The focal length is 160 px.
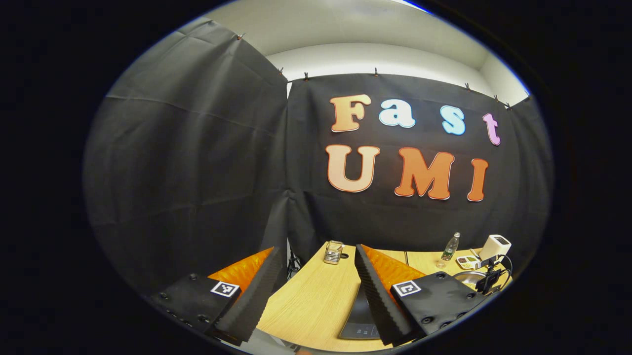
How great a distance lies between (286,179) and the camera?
1057mm

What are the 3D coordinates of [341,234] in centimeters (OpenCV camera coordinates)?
(16.4, 40.6, 97.2)

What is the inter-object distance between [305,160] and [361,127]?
1.450ft

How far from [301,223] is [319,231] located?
14.3 centimetres

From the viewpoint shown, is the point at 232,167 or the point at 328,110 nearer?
the point at 232,167

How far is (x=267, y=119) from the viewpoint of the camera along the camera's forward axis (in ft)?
2.708

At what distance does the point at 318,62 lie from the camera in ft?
3.102

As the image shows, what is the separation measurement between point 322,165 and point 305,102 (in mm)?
548

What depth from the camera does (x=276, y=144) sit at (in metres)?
0.928

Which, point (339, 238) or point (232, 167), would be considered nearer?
point (232, 167)

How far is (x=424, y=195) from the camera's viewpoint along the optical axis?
2.492ft

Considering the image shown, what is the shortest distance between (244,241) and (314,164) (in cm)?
68.0

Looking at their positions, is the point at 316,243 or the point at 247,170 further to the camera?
the point at 316,243

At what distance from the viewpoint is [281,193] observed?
0.997 m

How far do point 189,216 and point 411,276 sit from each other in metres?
0.618

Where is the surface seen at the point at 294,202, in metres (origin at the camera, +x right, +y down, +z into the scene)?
(-0.157, 0.174, 1.065)

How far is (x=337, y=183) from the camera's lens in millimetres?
966

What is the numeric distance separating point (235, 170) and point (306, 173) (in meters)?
0.515

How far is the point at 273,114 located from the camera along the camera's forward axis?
871 millimetres

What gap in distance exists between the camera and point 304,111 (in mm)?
1015

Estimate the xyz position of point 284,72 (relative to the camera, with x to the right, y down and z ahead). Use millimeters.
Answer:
(-274, -1041, 1026)
